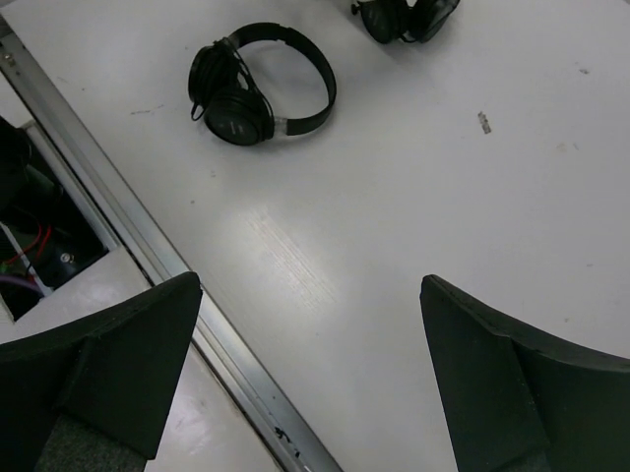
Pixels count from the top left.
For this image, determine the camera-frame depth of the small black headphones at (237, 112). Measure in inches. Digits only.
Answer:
16.0
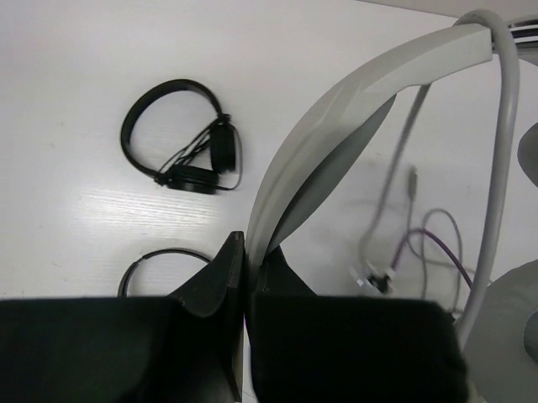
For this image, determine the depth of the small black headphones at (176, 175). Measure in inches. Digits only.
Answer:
16.9
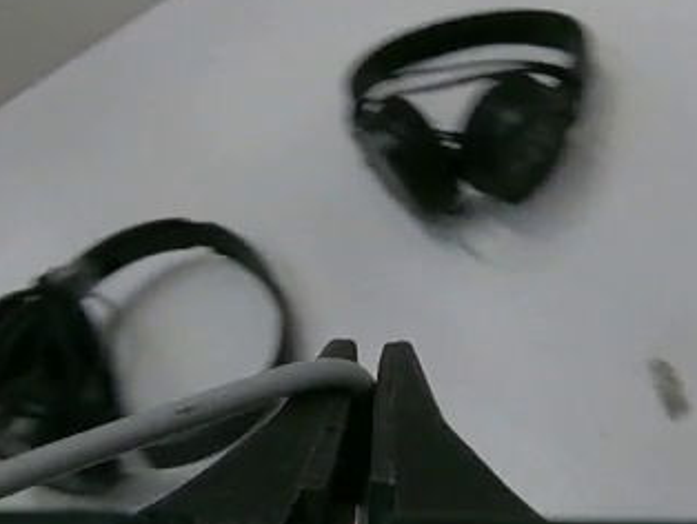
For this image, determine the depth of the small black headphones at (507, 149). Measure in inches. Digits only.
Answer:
17.7
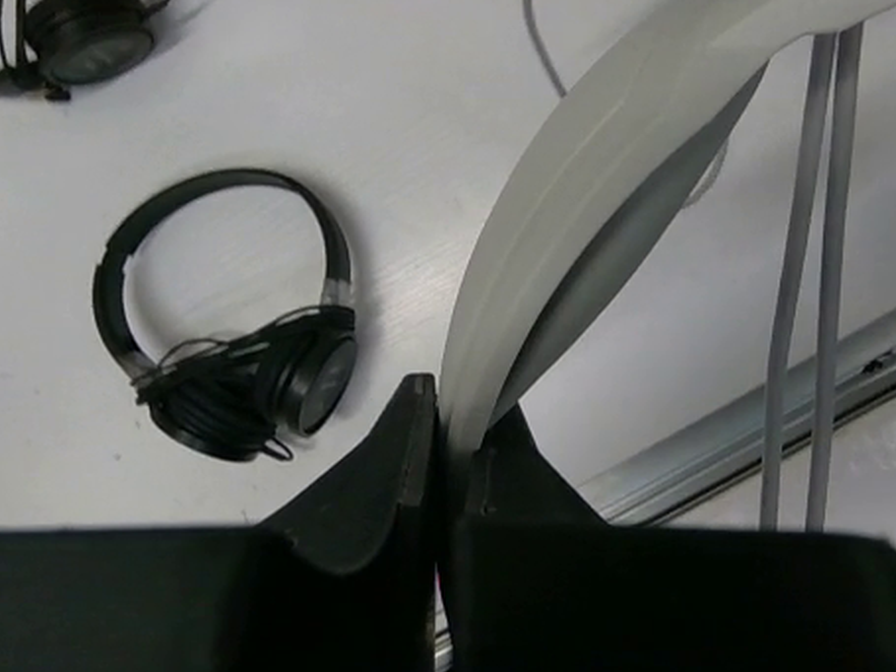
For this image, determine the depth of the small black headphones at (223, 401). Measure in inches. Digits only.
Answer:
16.9
